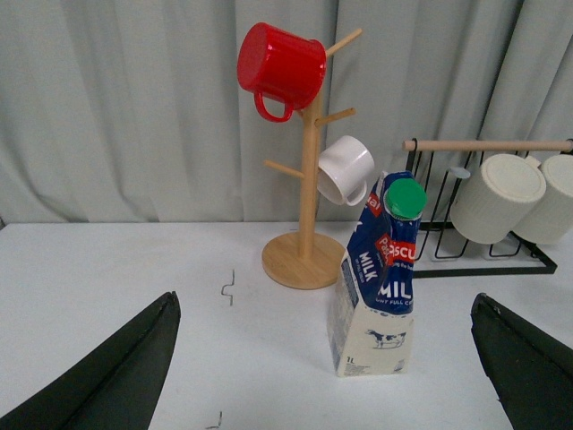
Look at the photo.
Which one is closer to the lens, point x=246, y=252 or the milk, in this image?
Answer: The milk.
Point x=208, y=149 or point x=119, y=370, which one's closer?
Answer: Point x=119, y=370.
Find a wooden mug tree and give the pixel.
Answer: x=309, y=179
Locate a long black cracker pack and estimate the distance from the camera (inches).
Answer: Can't see any long black cracker pack.
